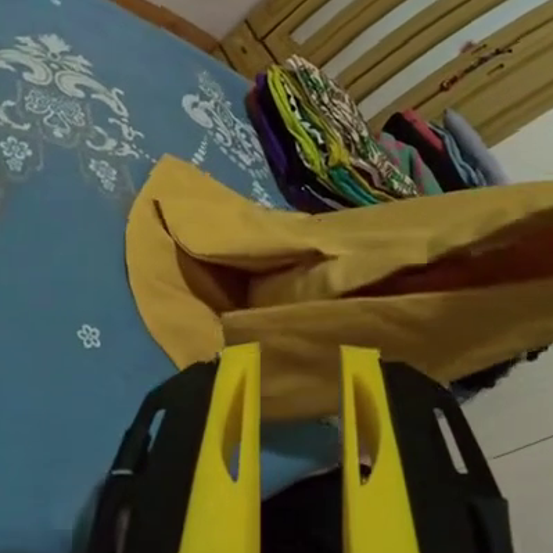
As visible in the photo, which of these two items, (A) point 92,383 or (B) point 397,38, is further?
(B) point 397,38

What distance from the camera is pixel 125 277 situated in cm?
44.0

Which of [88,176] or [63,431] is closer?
[63,431]

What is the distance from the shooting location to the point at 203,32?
2.674 meters

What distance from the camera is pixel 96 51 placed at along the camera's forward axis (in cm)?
67.2

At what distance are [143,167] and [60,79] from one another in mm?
215

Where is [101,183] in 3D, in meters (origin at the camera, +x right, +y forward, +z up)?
(-0.228, 0.493, 0.129)

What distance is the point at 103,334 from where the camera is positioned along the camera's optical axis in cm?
37.6

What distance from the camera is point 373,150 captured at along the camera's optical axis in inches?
33.32

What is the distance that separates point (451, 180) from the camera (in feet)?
4.235

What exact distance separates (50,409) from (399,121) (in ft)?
4.819

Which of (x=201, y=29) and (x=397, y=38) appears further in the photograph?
(x=201, y=29)

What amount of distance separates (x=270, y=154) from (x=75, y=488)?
83.0 cm

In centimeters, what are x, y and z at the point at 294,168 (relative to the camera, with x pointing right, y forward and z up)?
(3.9, 89.1, 24.8)

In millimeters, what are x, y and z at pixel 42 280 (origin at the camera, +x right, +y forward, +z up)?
(-234, 358, 5)

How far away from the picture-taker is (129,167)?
0.554 m

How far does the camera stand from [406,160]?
130.6 centimetres

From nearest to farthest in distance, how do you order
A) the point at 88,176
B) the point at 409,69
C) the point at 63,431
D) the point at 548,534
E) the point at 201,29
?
the point at 63,431 < the point at 88,176 < the point at 548,534 < the point at 409,69 < the point at 201,29

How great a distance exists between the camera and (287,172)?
899 millimetres

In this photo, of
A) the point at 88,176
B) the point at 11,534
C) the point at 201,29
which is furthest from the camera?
the point at 201,29

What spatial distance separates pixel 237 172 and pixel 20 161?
17.91 inches

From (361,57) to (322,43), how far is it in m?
0.333

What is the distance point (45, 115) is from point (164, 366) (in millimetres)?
394
